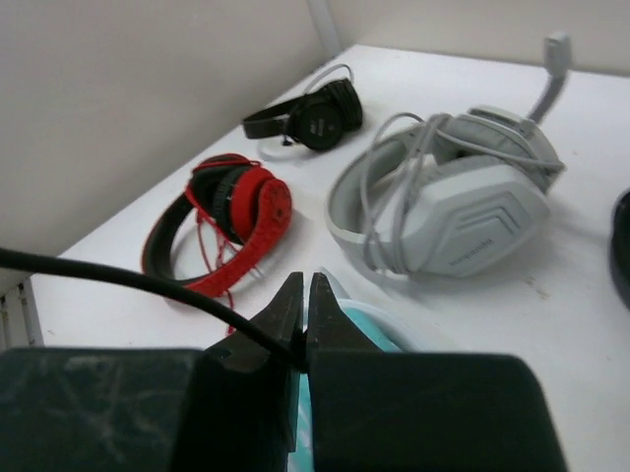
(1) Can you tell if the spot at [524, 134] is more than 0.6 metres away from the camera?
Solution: No
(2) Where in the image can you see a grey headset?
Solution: [463, 206]
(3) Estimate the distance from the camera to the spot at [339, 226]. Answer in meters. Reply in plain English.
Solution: The camera is 0.368 metres from the spot at [339, 226].
